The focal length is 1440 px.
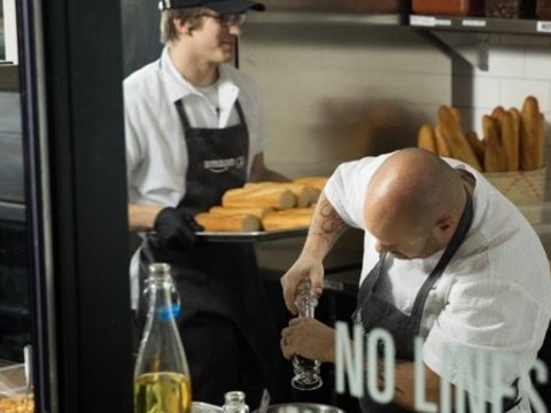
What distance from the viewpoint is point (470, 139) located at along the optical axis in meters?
2.46

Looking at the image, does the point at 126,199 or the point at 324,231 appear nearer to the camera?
the point at 126,199

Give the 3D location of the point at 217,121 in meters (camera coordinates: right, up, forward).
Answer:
(-0.09, 0.13, 2.16)

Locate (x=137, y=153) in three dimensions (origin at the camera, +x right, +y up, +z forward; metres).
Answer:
(-0.19, 0.07, 2.01)

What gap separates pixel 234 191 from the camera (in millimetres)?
2184

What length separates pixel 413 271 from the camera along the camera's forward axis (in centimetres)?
174

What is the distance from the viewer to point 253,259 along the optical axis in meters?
2.19

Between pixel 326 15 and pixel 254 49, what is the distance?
0.18 metres

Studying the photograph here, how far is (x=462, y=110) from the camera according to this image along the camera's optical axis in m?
2.65

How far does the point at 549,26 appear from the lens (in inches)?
108

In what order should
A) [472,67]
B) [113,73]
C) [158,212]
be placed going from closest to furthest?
1. [113,73]
2. [158,212]
3. [472,67]

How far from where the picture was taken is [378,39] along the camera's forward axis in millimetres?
2494

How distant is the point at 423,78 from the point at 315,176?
0.44m

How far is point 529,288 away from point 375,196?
0.73ft

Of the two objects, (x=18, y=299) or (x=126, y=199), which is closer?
(x=126, y=199)

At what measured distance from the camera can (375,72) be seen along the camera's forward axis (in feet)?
8.29

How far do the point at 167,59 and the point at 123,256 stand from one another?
665 mm

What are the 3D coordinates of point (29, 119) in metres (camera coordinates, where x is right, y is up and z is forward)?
(-0.25, 0.09, 1.47)

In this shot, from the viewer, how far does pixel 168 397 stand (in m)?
1.56

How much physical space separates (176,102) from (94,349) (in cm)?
71

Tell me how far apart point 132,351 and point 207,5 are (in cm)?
71

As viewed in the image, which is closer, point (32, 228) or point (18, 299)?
point (32, 228)

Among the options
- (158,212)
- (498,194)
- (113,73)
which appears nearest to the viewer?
(113,73)
